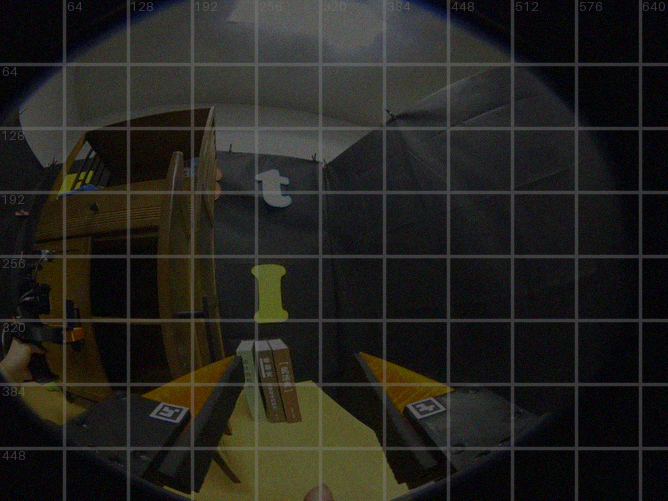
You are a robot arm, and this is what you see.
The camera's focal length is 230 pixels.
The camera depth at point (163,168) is 77.0 centimeters.
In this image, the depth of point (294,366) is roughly 100.0 centimeters.
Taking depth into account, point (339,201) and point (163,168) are 96.9 centimeters apart.
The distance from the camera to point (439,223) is 72.7 centimeters.
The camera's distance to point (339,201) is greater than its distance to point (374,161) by 22.7 centimeters.
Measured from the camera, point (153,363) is 56.0 centimeters away.
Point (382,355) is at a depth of 86.6 centimeters.
